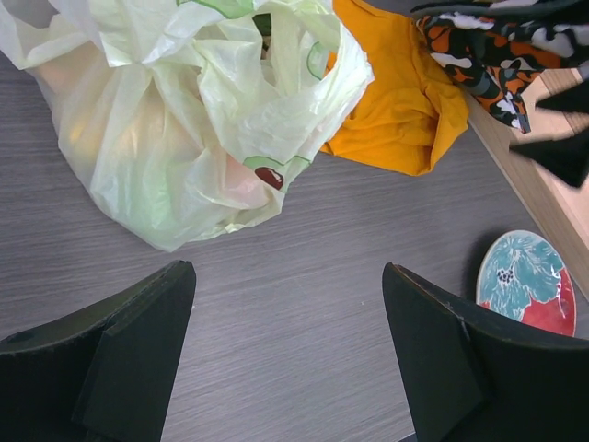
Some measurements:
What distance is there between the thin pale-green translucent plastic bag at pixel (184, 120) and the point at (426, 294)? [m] 0.221
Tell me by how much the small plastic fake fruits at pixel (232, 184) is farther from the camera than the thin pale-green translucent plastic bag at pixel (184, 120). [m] 0.050
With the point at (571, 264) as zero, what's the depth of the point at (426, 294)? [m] -0.501
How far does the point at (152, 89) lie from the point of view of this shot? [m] 0.261
